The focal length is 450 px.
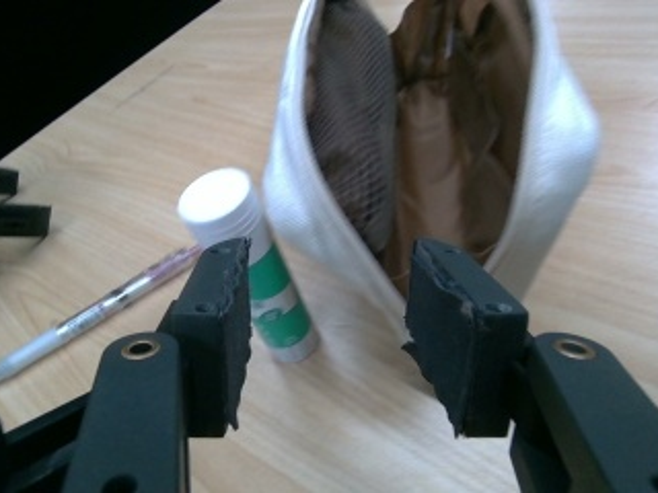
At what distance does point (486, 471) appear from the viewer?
16.2cm

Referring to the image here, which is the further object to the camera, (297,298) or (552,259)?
(552,259)

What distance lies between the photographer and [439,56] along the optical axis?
27.2 cm

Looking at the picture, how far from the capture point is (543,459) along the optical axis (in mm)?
68

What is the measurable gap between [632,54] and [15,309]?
0.433 m

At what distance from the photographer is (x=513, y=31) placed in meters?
0.178

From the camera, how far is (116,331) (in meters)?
0.243

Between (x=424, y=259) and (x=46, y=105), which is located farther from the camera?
(x=46, y=105)

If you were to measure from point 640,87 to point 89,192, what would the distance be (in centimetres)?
38.9

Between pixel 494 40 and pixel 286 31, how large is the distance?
1.063 ft

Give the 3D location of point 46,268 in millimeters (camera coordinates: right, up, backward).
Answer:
(-197, -15, -296)

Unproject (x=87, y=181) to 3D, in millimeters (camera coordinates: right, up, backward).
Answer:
(-203, 55, -360)

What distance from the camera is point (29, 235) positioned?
305 mm

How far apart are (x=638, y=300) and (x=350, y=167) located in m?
0.131

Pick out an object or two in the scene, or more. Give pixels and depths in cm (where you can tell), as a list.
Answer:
- upright white-capped green-labelled tube (256, 263)
- open white pouch (432, 124): 29.4 cm

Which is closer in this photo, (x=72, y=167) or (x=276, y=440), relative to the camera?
(x=276, y=440)

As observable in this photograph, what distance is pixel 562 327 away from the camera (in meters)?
0.191

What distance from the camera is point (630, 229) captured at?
0.215 metres
